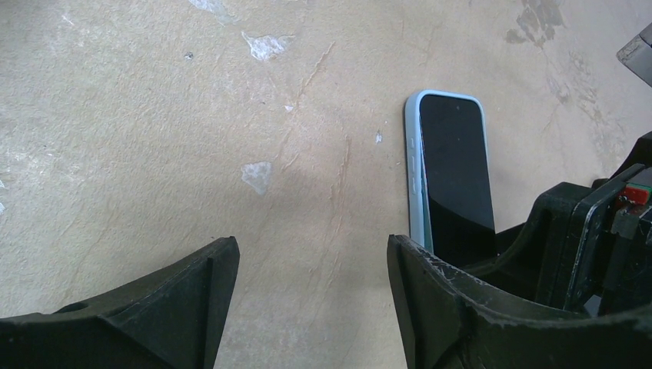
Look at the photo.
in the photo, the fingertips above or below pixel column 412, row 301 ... above
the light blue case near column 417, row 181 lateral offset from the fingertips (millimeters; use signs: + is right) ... 64
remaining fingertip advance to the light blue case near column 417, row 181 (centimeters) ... 6.5
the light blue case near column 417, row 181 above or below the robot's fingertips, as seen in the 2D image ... above
